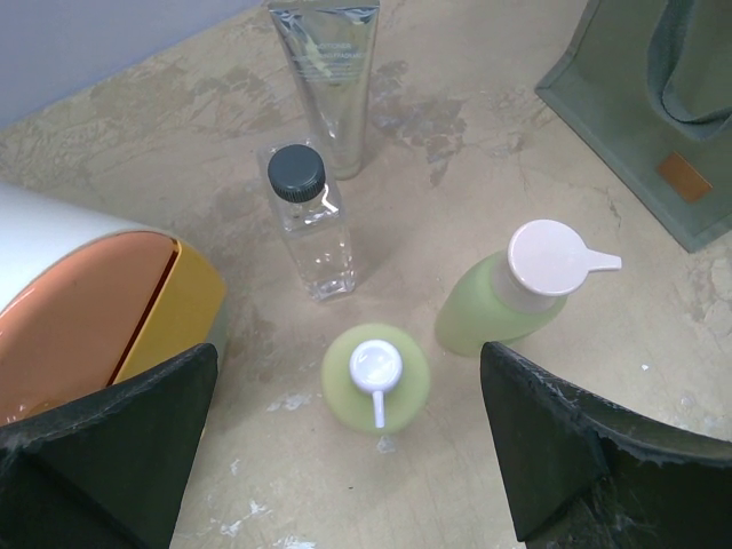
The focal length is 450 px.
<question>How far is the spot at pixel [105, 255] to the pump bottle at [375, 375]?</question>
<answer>About 0.151 m.</answer>
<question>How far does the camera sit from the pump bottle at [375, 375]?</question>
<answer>About 0.249 m.</answer>
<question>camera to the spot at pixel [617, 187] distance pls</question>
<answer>About 0.477 m.</answer>
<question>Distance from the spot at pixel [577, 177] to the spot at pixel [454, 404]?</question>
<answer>About 0.279 m.</answer>
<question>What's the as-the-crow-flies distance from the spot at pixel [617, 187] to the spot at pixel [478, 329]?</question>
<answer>About 0.275 m.</answer>
